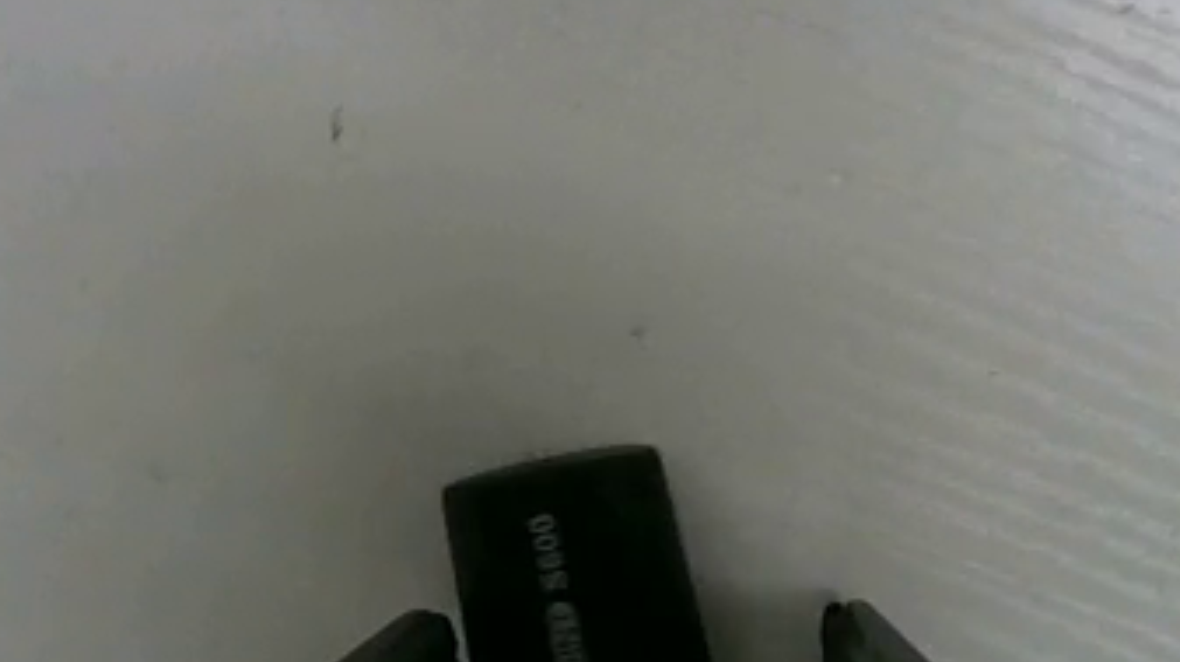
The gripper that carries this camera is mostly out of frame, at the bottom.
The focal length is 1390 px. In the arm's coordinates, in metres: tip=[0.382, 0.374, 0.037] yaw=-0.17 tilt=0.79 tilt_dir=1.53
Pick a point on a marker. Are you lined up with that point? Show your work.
Marker: pixel (590, 656)
Where the gripper would land, going straight down: (637, 637)
Error right in the image: about -0.002 m
Error up in the image: about 0.001 m
Image right, in the arm's axes = (cos(yaw), sin(yaw)) = (cos(-0.17), sin(-0.17)) = (0.986, -0.169)
Image up, in the arm's axes = (-sin(yaw), cos(yaw)) = (0.169, 0.986)
Move = error right * image right + error up * image up = -0.002 * (0.986, -0.169) + 0.001 * (0.169, 0.986) = (-0.002, 0.001) m
Target = tip + move = (0.382, 0.374) + (-0.002, 0.001) = (0.380, 0.375) m
Length of the move = sqrt((-0.002)^2 + 0.001^2) = 0.002 m
Lined up (within 0.02 m)? 0.002 < 0.02, so yes
